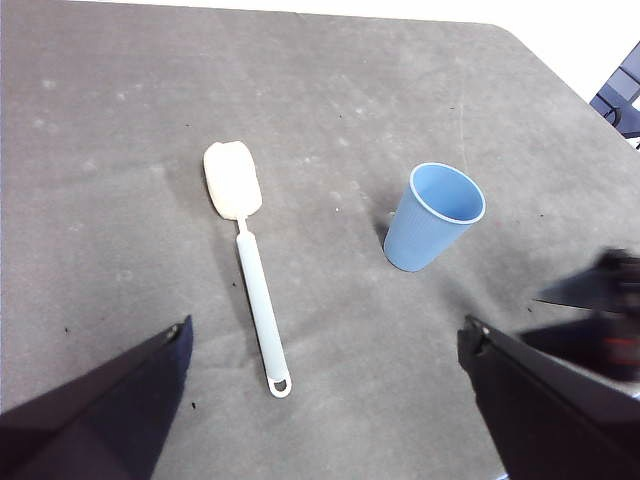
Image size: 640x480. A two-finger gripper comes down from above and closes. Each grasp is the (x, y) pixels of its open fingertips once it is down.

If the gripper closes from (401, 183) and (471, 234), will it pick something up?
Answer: Yes

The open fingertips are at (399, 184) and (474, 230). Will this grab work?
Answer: Yes

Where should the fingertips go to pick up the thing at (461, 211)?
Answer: [[399, 185], [473, 232]]

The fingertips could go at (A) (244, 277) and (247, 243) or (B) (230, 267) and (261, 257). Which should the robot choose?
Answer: B

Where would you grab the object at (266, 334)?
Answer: [[224, 249], [259, 243]]

